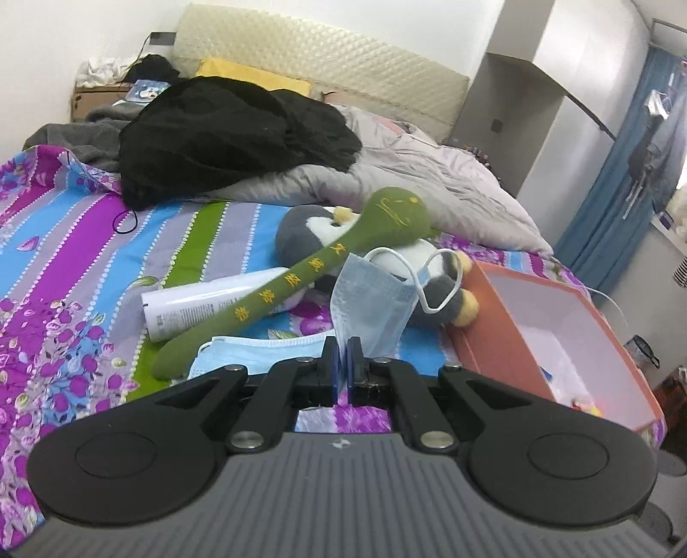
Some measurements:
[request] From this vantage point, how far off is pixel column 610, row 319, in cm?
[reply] 183.6 centimeters
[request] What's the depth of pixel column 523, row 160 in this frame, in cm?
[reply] 181.9 centimeters
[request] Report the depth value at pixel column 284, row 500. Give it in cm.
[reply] 4.3 centimeters
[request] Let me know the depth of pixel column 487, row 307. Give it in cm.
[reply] 43.1 centimeters
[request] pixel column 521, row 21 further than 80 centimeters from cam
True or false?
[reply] true
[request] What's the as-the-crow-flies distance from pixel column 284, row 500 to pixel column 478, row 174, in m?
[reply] 1.470 meters
